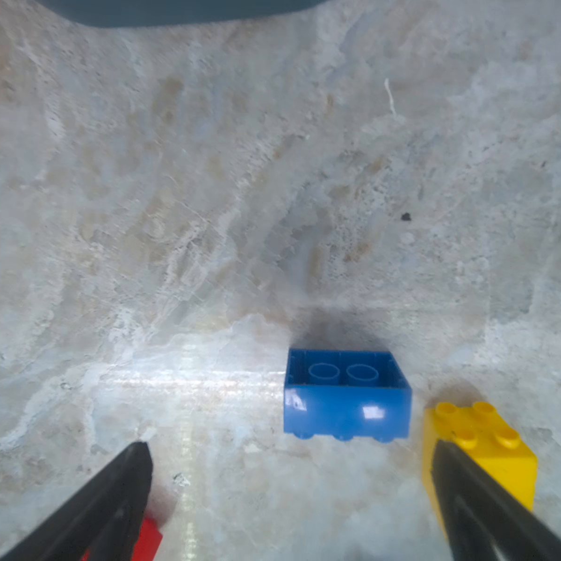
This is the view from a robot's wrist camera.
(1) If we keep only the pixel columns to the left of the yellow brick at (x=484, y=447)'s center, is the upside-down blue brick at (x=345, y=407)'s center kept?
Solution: Yes.
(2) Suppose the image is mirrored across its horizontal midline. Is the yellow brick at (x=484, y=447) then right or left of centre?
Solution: Right.
